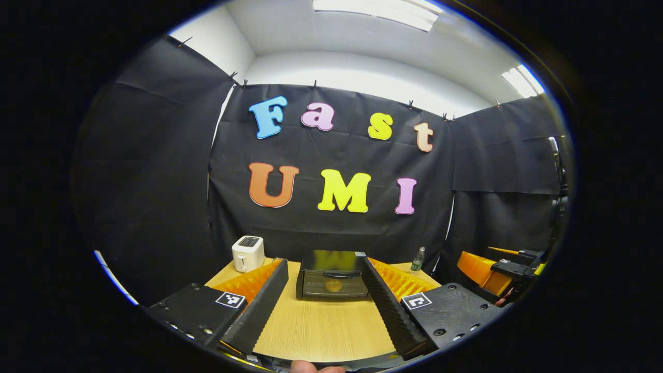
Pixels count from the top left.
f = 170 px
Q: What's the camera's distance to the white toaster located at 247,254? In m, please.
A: Roughly 0.627 meters.
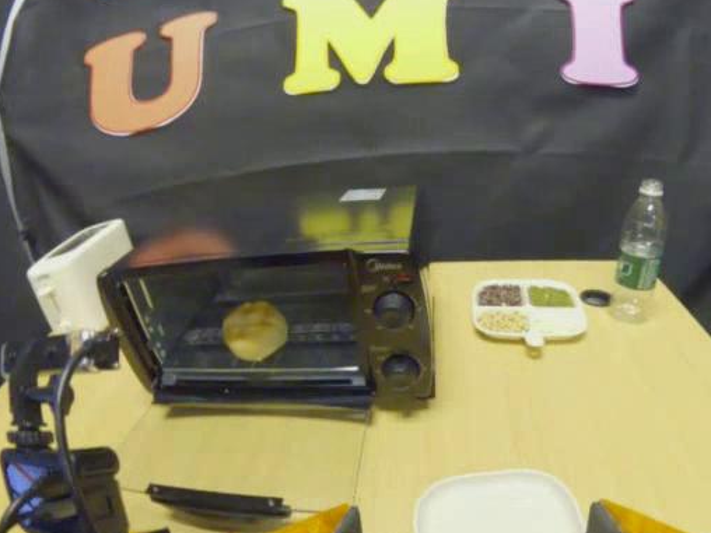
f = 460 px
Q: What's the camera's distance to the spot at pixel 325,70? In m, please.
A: Roughly 0.858 meters.
